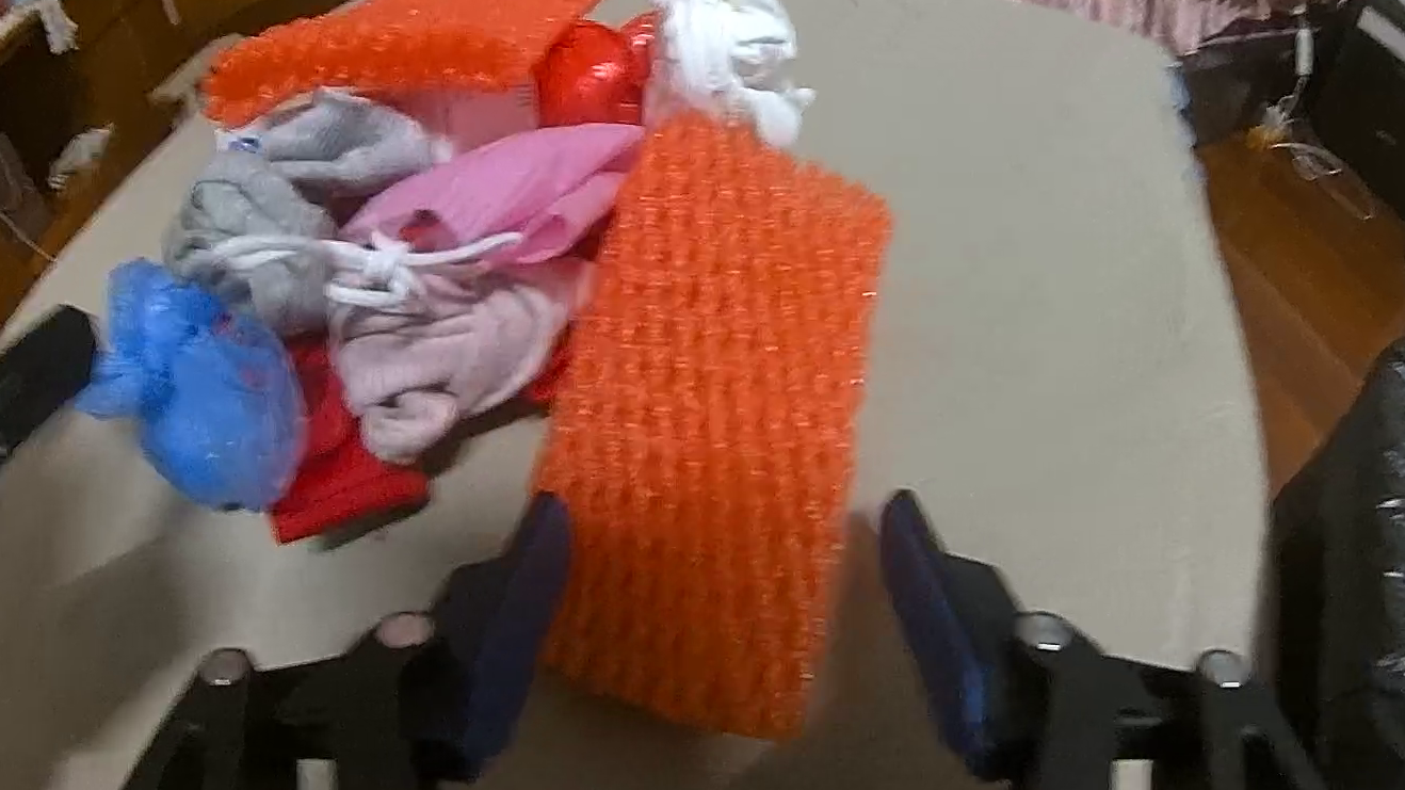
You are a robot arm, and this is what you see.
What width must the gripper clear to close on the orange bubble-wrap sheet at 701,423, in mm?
about 57 millimeters

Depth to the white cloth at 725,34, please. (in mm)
about 154 millimeters

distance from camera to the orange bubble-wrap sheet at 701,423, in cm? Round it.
about 12 centimeters

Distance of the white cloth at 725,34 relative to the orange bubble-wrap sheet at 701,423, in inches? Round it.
about 4 inches

